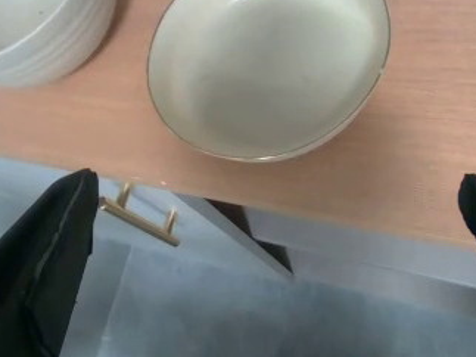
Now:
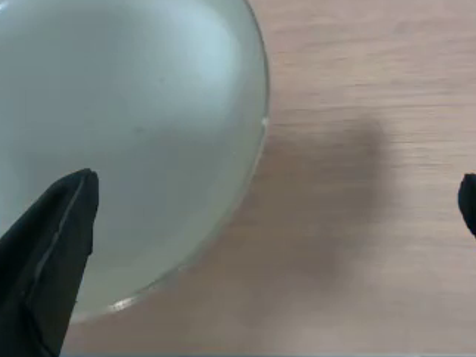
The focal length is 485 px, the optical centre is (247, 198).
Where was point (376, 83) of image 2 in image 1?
[463, 68]
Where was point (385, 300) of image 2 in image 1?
[434, 195]
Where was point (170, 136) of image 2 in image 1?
[322, 83]
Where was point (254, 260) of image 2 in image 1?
[357, 159]
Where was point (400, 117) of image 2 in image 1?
[474, 90]
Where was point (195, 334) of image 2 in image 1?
[312, 193]
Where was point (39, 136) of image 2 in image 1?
[244, 73]
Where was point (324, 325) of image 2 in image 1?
[392, 202]
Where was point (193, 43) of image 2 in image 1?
[349, 30]
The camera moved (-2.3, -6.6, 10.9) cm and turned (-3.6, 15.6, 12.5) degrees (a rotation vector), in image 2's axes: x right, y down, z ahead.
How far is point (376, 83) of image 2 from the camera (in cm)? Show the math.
Match in image 1: (463, 68)
Lens distortion: small
Without the rotation = (463, 68) rotated by (3.6, -15.6, -12.5) degrees = (289, 17)
Shift in x = 289 − 376 = -87 px
Pixels from centre = 289 − 247 = 42 px
Depth = (focal length × move right − pixels from centre × move ahead) ÷ shift = (485 × (-2.3) − 42 × 10.9) ÷ (-87) = (-1115.5 − 457.8) ÷ (-87) = -1573.3 ÷ (-87) = 18.1 cm
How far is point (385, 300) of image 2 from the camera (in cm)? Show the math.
Match in image 1: (434, 195)
Lens distortion: small
Without the rotation = (434, 195) rotated by (3.6, -15.6, -12.5) degrees = (287, 141)
Shift in y = 141 − 300 = -159 px
Pixels from centre = 141 − 198 = -57 px
Depth = (focal length × move down − pixels from centre × move ahead) ÷ shift = (485 × (-6.6) − (-57) × 10.9) ÷ (-159) = (-3201 − (-621.3)) ÷ (-159) = -2579.7 ÷ (-159) = 16.2 cm
